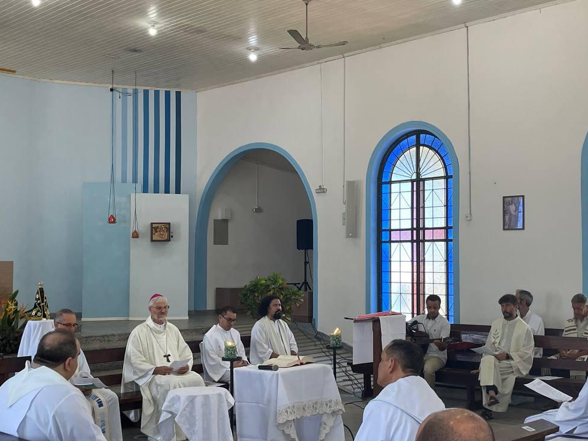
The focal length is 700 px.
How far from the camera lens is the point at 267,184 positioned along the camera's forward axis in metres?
14.7

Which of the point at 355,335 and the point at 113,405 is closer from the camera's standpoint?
the point at 113,405

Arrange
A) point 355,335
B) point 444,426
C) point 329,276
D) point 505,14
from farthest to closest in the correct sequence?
1. point 329,276
2. point 505,14
3. point 355,335
4. point 444,426

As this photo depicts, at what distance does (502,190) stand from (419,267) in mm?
1780

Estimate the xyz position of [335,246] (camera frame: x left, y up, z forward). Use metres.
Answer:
(-0.64, -0.40, 10.90)

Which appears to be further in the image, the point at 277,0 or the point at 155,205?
the point at 155,205

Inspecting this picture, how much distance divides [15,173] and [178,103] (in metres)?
3.06

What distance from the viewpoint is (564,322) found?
8.33 metres

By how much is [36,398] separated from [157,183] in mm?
9641

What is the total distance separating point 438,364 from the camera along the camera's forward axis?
26.5 ft

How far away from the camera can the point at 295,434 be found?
5.60 meters

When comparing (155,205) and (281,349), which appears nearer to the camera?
(281,349)

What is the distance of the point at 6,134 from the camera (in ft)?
38.1

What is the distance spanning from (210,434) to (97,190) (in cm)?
766

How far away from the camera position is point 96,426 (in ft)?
10.7

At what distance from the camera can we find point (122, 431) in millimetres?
6960

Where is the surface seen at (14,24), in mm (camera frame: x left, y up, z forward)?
(3711, 2601, 9468)

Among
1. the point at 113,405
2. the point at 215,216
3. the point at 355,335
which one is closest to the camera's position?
the point at 113,405

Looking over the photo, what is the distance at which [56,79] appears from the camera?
12132 millimetres

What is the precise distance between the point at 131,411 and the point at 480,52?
623 cm

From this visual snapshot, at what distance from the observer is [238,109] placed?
1235 cm

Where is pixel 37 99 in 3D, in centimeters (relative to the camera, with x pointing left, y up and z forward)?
(434, 205, 1209)

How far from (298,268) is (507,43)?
7.64 m
